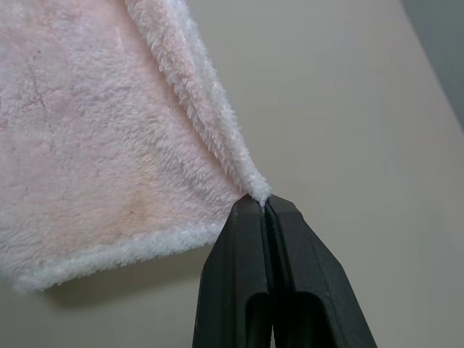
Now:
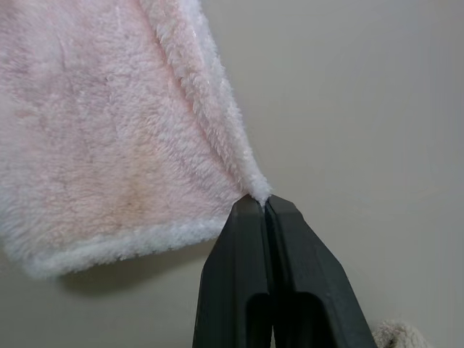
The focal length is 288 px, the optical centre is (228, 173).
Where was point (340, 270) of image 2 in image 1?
on the gripper
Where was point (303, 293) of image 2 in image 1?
on the gripper
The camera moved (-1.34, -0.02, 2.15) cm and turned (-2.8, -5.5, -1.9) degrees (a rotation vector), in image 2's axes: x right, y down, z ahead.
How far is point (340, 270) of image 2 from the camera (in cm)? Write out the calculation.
Same point in image 1: it moves with the camera, so can't triangulate
Estimated depth ≈ 6.5 cm
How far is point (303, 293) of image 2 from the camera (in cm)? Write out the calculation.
Same point in image 1: it moves with the camera, so can't triangulate
Estimated depth ≈ 5.8 cm
